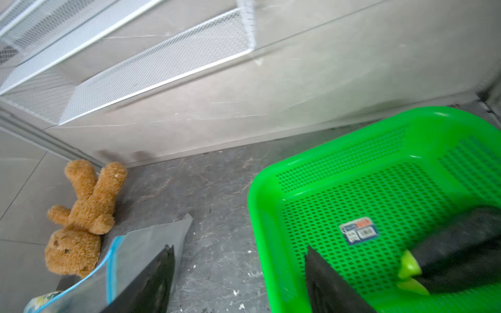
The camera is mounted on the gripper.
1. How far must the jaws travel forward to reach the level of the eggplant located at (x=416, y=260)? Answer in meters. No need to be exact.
Still 0.11 meters.
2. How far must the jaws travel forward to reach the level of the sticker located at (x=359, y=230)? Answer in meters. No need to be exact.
Still 0.17 meters.
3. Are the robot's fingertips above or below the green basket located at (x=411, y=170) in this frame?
In the frame, the robot's fingertips are below the green basket located at (x=411, y=170).
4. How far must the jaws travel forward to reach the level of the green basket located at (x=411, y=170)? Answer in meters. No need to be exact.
Still 0.23 meters.
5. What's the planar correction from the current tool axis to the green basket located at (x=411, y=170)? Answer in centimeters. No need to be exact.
Move the gripper 33 centimeters right and 8 centimeters down.
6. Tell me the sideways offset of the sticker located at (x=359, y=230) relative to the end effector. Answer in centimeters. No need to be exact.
It's 21 centimeters right.
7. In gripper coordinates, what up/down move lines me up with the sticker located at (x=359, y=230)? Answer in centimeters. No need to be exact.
The up/down move of the end effector in its own frame that lines it up with the sticker located at (x=359, y=230) is 17 centimeters down.
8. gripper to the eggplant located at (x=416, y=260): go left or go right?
Right.
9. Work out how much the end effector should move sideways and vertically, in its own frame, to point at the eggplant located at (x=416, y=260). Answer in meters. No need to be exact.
Aligning the claw with the eggplant located at (x=416, y=260) in the end effector's frame takes 0.26 meters right and 0.16 meters down.
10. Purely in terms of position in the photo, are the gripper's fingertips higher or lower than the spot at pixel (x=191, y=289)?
The gripper's fingertips are higher in the photo.
